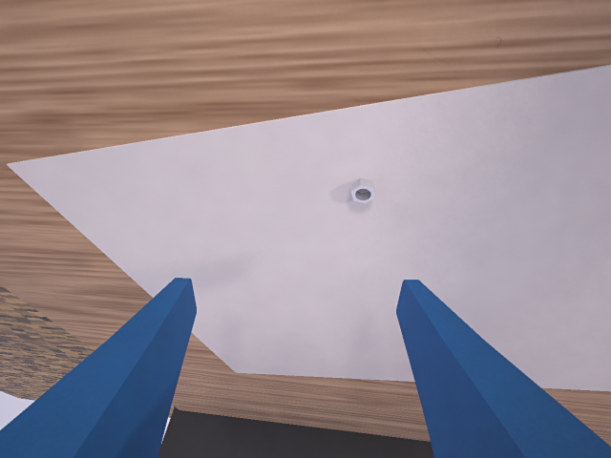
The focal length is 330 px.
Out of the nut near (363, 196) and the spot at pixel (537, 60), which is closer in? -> The spot at pixel (537, 60)
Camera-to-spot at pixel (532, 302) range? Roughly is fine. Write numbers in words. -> Twenty centimetres
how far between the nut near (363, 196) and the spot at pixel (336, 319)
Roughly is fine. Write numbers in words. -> Thirteen centimetres
